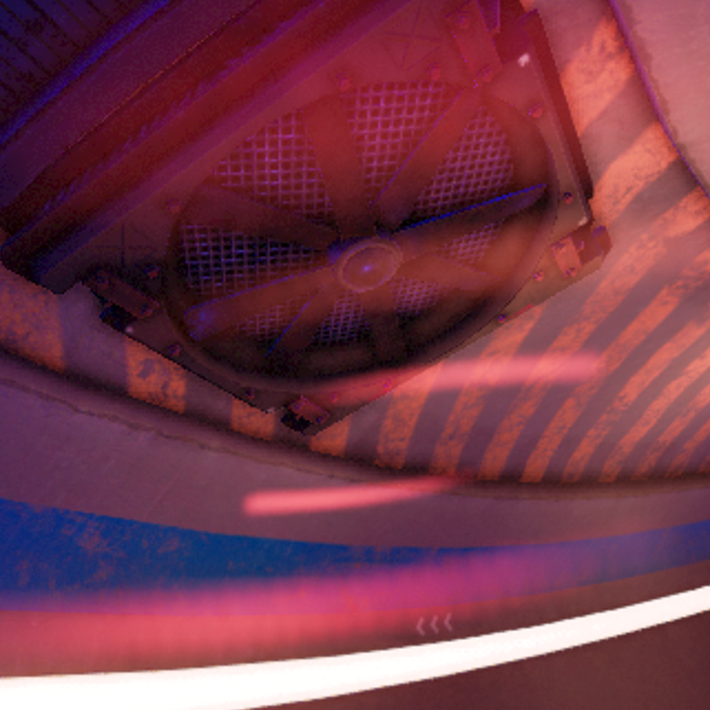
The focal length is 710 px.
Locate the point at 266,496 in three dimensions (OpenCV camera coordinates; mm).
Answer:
(-1583, 2637, 12773)

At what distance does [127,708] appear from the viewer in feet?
37.1

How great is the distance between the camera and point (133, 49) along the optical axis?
262 inches

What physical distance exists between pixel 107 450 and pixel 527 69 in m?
7.34

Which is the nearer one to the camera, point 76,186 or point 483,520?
point 76,186

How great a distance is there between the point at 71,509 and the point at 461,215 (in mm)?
6905

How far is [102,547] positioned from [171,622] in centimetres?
201

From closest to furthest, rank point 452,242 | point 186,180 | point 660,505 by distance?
point 186,180 → point 452,242 → point 660,505

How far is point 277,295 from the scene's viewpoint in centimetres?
924

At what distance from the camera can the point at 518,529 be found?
60.8 ft

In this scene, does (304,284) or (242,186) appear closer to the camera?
(242,186)

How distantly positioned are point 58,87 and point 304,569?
402 inches

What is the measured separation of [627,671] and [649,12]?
62.6 feet

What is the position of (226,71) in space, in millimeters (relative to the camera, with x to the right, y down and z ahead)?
(-1150, -2539, 6991)

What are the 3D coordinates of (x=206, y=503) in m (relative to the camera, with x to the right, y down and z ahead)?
(-2.49, 2.58, 11.98)

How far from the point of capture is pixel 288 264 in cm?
941

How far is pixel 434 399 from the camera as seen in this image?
14312 millimetres

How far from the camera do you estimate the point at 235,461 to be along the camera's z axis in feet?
39.1

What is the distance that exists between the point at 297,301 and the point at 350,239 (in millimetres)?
1565

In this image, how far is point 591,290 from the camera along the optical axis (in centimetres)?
1301

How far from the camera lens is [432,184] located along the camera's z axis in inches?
359

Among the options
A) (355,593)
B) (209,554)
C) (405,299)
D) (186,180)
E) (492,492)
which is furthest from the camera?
(492,492)
